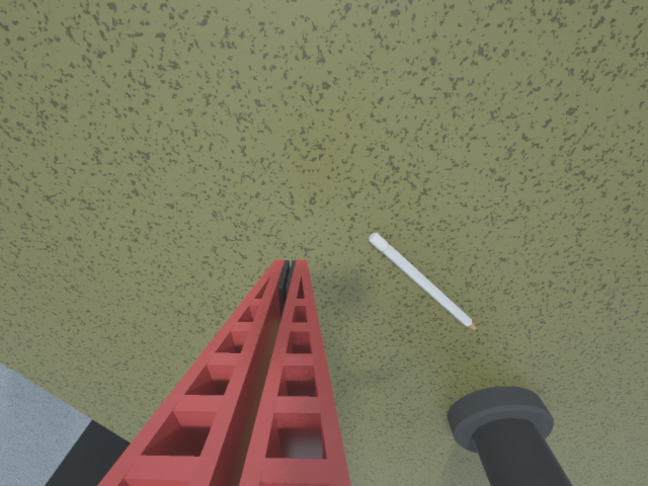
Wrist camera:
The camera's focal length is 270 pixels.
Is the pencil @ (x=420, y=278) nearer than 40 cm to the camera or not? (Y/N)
Y
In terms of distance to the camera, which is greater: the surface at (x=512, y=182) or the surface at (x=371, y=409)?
surface at (x=371, y=409)
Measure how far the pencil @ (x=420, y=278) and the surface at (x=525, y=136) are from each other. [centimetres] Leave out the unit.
9.8
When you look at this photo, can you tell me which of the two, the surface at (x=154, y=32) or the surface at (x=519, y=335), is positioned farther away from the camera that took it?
surface at (x=519, y=335)
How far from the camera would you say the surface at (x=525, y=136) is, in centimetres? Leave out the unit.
13.8
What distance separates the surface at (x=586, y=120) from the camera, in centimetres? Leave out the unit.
13.4
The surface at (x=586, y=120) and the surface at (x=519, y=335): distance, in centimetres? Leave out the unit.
15.9
